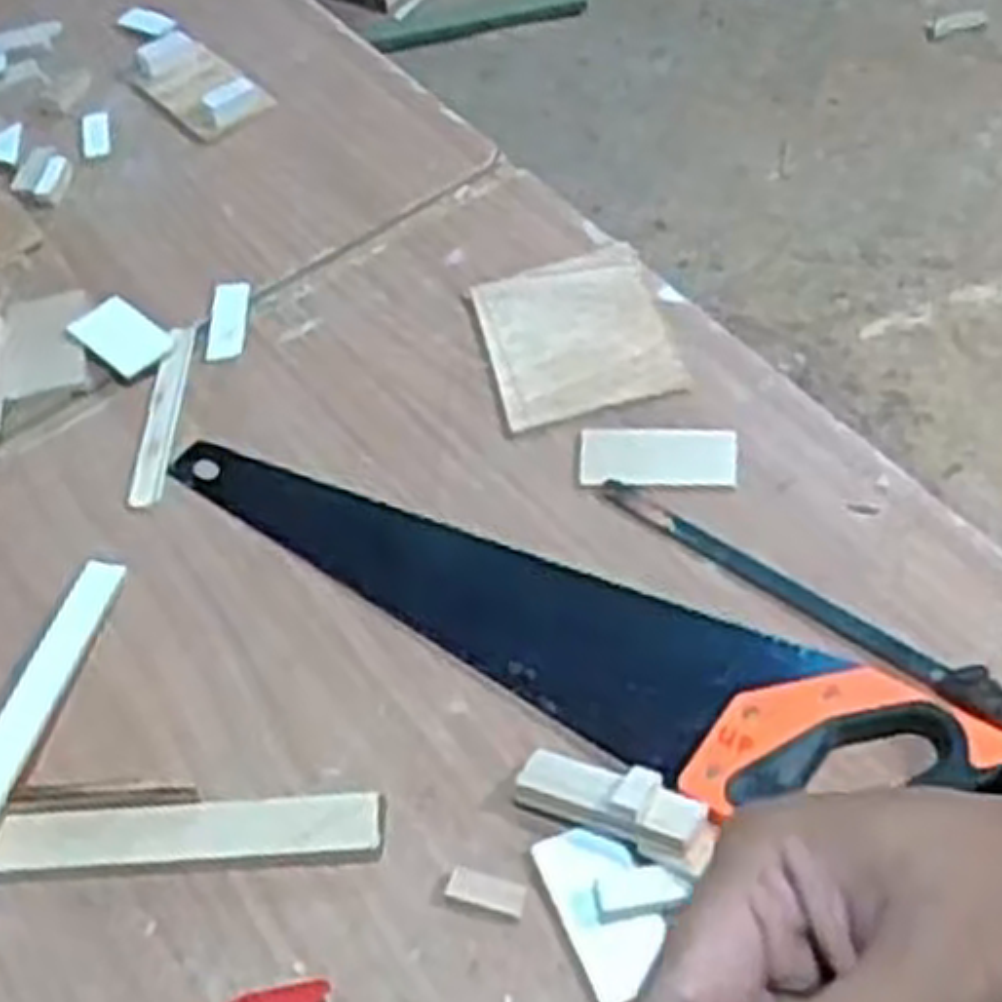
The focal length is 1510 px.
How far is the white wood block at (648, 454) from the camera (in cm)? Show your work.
Edges: (577, 458), (739, 458)
Physical size: about 9.8 cm
Apparent size = 739 - 577 = 162 px
Distance = focal length * physical size / apparent size = 1510 * 9.8 / 162 = 91.3 cm
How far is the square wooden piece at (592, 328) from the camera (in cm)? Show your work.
Edges: (486, 363), (662, 313)
Physical size: about 12.2 cm
Apparent size = sqrt((662 - 486)^2 + (363 - 313)^2) = 183 px
Distance = focal length * physical size / apparent size = 1510 * 12.2 / 183 = 100.7 cm
